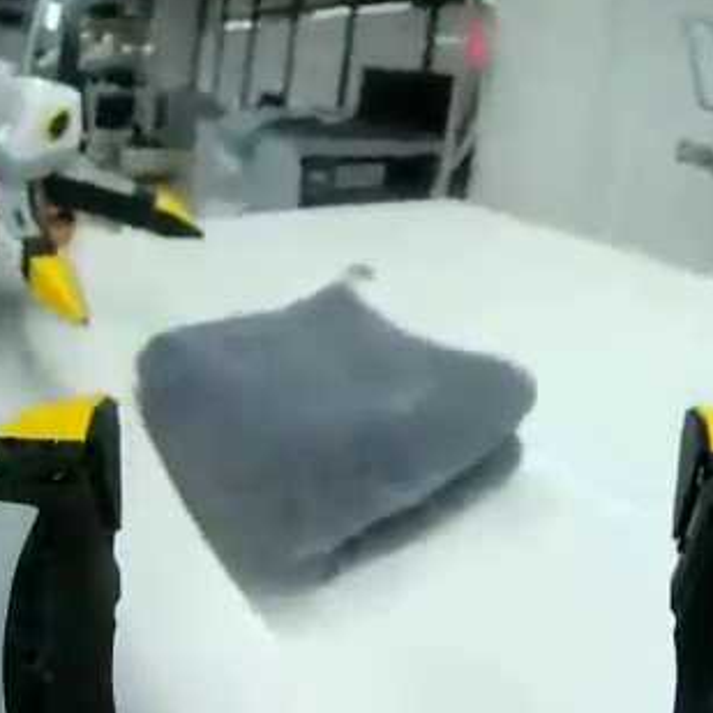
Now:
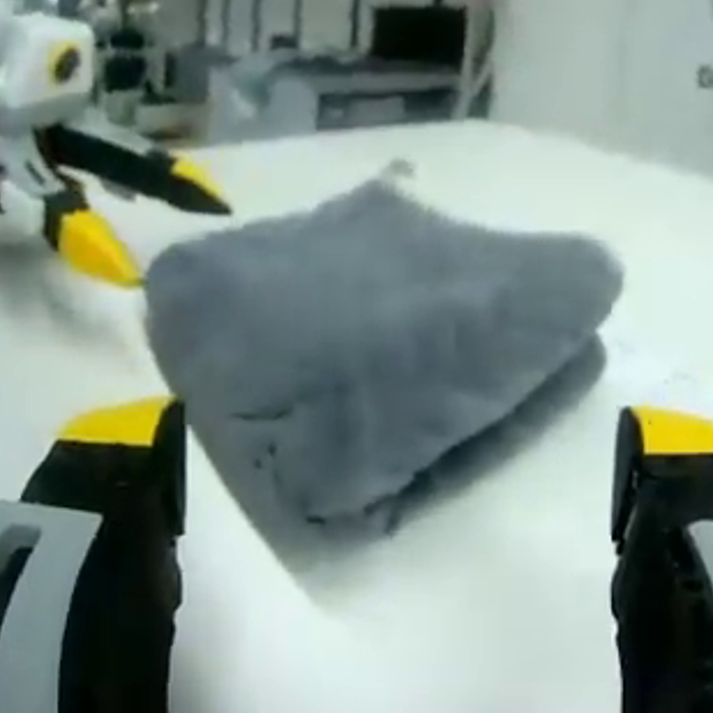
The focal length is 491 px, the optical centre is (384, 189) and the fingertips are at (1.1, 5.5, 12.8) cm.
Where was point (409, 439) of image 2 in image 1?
[346, 511]
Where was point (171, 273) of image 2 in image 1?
[159, 357]
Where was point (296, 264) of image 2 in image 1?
[264, 359]
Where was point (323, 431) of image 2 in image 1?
[277, 498]
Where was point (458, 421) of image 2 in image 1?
[384, 501]
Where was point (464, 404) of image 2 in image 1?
[390, 489]
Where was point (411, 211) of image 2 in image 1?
[368, 318]
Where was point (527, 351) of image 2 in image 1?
[447, 450]
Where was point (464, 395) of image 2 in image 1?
[391, 481]
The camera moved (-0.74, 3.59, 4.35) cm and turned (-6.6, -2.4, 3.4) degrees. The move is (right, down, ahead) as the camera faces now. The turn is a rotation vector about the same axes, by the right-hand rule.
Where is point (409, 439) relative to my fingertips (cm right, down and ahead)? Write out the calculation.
In image 1: (346, 511)
Lens distortion: too large to triangulate
Depth by eye ≈ 13.8 cm
Right of the camera ≈ 0.8 cm
Down from the camera ≈ 7.7 cm
Offset = (right, down, depth) − fingertips = (0.8, 7.7, 13.8) − (1.1, 5.5, 12.8) = (-0.3, 2.2, 1.0) cm
Between the fingers? no
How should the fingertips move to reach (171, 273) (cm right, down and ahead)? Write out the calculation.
In image 1: (159, 357)
Lens distortion: too large to triangulate
Depth by eye ≈ 22.2 cm
Right of the camera ≈ -10.4 cm
Down from the camera ≈ 4.1 cm
Offset = (right, down, depth) − fingertips = (-10.4, 4.1, 22.2) − (1.1, 5.5, 12.8) = (-11.5, -1.4, 9.4) cm
Between the fingers? no
